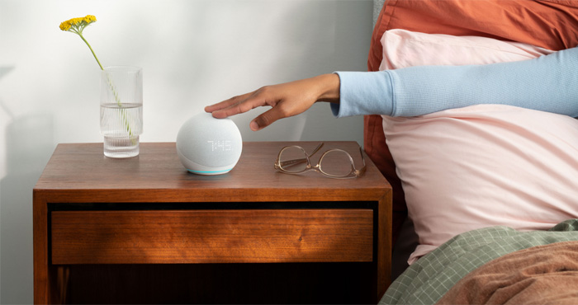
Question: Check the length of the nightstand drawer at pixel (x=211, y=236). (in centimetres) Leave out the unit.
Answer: 42

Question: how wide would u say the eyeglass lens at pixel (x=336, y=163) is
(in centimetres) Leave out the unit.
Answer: 5

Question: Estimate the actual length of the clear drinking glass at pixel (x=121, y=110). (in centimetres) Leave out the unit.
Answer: 13

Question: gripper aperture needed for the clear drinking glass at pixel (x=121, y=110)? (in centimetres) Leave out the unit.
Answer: 6

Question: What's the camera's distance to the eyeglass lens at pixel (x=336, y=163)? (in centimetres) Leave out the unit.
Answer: 128

